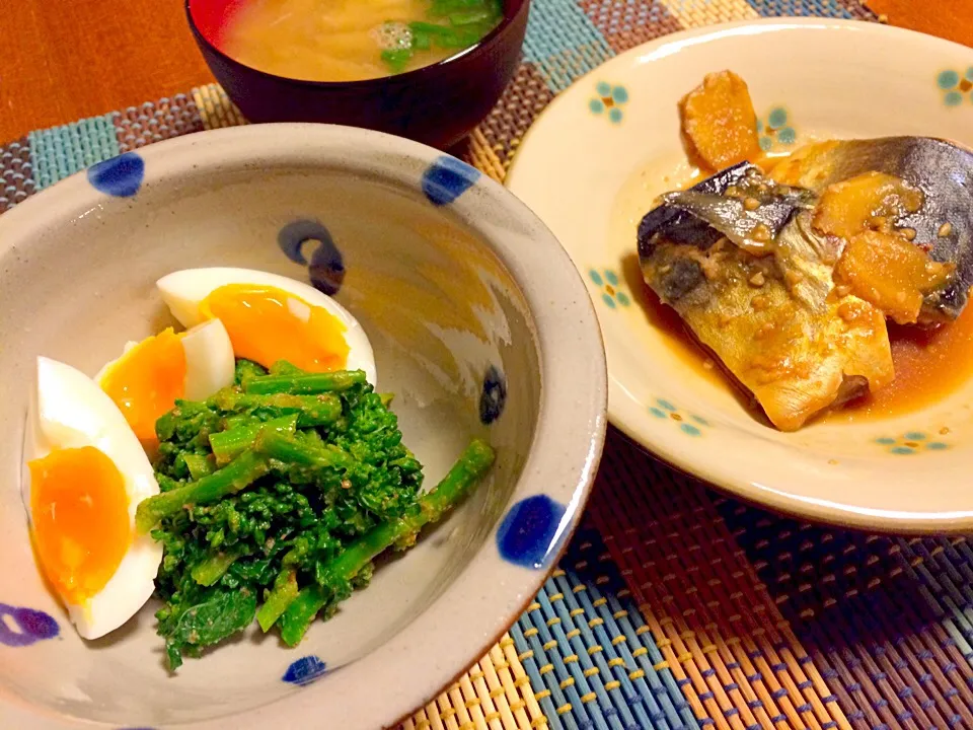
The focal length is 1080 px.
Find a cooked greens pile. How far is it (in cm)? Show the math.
Location: (282, 503)
Edges: (157, 582), (482, 442)
Span in the image = √((482 - 157)² + (582 - 442)²) = 354 px
Physical span ≈ 7.2 cm
Distance from the camera = focal length · physical span / span in the image = 1080 · 7.2 / 354 = 22.0 cm
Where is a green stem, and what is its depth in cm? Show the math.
Location: (386, 538)
Edges: (281, 628), (492, 449)
Span in the image = √((492 - 281)² + (628 - 449)²) = 277 px
Physical span ≈ 5.7 cm
Distance from the camera = focal length · physical span / span in the image = 1080 · 5.7 / 277 = 22.2 cm
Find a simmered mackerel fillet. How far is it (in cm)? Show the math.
Location: (764, 293)
Edges: (677, 194), (853, 396)
Span in the image = √((853 - 677)² + (396 - 194)²) = 268 px
Physical span ≈ 7.3 cm
Distance from the camera = focal length · physical span / span in the image = 1080 · 7.3 / 268 = 29.4 cm
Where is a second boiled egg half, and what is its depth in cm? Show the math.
Location: (271, 318)
Edges: (159, 280), (374, 359)
Span in the image = √((374 - 159)² + (359 - 280)²) = 229 px
Physical span ≈ 5.3 cm
Distance from the camera = focal length · physical span / span in the image = 1080 · 5.3 / 229 = 25.0 cm
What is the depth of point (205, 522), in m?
0.214
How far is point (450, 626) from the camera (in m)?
0.180
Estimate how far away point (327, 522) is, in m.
0.222
